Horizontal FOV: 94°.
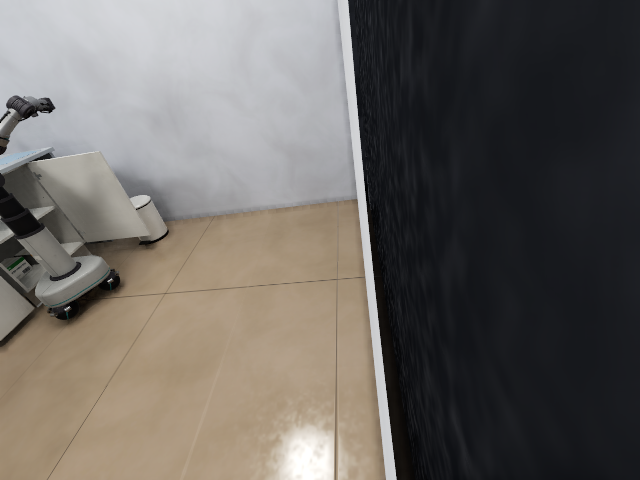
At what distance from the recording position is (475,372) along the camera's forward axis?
301mm

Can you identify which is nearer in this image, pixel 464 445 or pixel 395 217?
pixel 464 445

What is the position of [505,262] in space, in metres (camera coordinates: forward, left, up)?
(0.213, -0.134, -0.016)

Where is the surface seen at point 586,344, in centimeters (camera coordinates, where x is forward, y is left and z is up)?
(14.1, -12.7, -5.0)

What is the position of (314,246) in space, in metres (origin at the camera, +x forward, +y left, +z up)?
(2.215, 0.041, -0.049)

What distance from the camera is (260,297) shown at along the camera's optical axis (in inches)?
73.83

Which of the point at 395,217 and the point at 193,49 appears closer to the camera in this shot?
the point at 395,217

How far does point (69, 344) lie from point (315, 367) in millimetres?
1565

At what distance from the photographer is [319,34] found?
6.471 feet

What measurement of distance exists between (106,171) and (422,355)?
2.421 meters

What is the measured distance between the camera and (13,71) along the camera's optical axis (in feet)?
7.238

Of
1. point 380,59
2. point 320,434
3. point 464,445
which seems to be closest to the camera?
point 464,445

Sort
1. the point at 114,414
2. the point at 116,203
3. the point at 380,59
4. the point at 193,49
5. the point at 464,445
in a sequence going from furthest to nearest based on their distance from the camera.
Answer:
the point at 116,203 > the point at 193,49 > the point at 114,414 > the point at 380,59 > the point at 464,445

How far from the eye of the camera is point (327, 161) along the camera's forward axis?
8.178 feet

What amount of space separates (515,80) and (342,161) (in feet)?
7.798

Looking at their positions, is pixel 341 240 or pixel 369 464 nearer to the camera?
pixel 369 464

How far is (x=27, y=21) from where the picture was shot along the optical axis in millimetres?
2015

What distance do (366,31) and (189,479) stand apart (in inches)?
73.80

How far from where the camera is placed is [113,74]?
2.182 meters

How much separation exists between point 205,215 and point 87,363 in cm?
154.1

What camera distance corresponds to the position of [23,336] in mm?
1944

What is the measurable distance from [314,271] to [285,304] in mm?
317

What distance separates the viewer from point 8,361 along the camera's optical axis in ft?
5.865
